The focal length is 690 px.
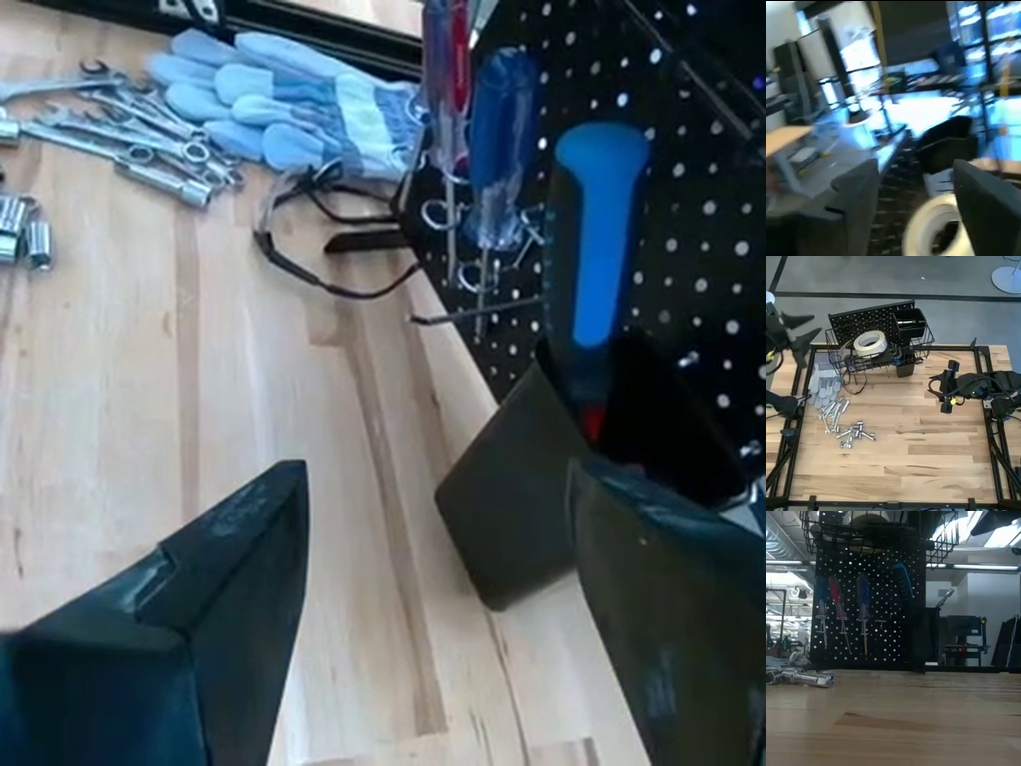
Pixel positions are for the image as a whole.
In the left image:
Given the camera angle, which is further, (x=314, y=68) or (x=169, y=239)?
(x=314, y=68)

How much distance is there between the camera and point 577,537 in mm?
103

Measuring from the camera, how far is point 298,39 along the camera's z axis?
0.64 metres

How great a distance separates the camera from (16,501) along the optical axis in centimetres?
33.9

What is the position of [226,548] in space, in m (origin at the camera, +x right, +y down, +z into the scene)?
(-0.017, 0.018, 0.074)

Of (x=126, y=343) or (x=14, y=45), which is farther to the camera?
(x=14, y=45)

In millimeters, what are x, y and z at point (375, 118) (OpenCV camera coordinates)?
(-7, -230, 599)

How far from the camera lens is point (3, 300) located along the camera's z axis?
0.40 m

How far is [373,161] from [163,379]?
0.881 feet

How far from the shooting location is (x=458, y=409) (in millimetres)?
492

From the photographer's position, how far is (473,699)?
379 millimetres

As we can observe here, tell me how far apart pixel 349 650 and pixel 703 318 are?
0.24 m

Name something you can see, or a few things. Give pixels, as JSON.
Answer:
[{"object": "black cord", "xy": [292, 267]}]

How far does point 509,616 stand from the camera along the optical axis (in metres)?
0.42

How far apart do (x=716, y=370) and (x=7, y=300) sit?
382mm

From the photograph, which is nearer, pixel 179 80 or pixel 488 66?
pixel 488 66

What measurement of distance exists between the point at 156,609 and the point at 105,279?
16.21 inches

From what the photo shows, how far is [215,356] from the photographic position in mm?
434
